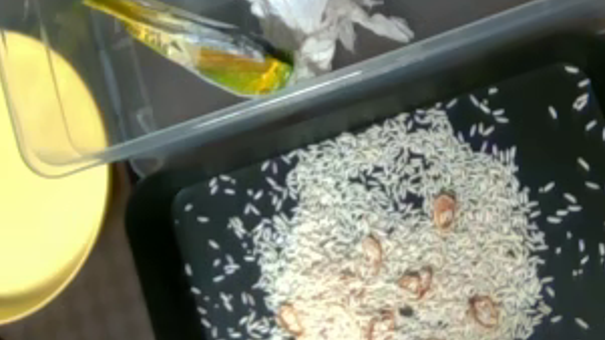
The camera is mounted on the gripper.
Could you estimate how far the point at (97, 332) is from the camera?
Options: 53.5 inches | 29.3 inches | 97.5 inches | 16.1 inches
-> 16.1 inches
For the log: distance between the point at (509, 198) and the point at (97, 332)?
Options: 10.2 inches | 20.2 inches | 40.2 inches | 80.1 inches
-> 10.2 inches
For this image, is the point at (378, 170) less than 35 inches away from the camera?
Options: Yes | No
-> Yes
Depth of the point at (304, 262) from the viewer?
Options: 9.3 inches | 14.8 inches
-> 14.8 inches
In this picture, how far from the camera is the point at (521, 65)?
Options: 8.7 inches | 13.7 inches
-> 13.7 inches
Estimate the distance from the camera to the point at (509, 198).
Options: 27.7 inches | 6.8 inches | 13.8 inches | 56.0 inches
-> 13.8 inches
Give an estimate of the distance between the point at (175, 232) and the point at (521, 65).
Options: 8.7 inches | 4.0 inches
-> 8.7 inches
